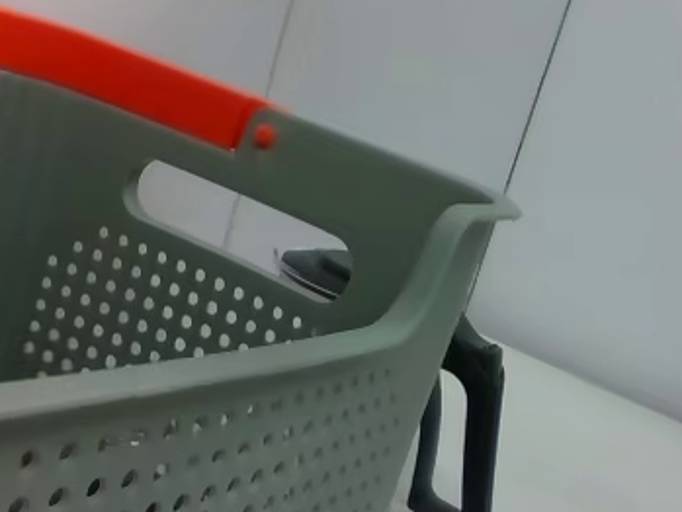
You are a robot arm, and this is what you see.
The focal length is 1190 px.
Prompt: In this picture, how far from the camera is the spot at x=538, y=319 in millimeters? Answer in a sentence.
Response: It's about 995 millimetres away.

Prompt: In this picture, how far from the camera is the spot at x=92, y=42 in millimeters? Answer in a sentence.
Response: It's about 494 millimetres away.

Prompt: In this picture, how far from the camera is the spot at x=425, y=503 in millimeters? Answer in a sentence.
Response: It's about 557 millimetres away.

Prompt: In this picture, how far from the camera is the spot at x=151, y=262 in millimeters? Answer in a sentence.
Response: It's about 487 millimetres away.

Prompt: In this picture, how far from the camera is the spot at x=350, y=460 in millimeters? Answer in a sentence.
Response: It's about 350 millimetres away.

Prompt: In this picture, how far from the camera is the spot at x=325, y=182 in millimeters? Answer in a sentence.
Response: It's about 444 millimetres away.

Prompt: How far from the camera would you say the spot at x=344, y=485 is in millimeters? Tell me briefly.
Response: Roughly 354 millimetres from the viewpoint.

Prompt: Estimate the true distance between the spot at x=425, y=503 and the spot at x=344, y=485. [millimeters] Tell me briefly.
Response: Looks like 212 millimetres.

